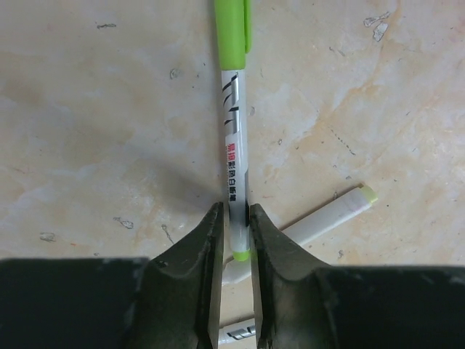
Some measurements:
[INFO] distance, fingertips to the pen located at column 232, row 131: 0.04 meters
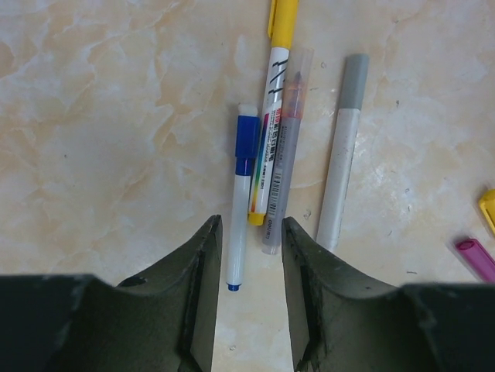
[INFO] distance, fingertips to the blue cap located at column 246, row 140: 0.05 meters
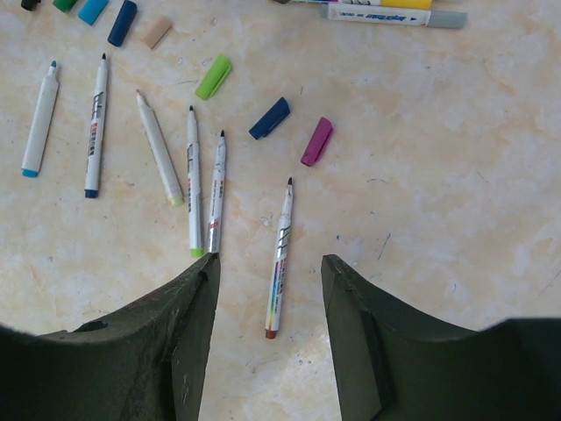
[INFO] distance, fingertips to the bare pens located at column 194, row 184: 0.17 meters
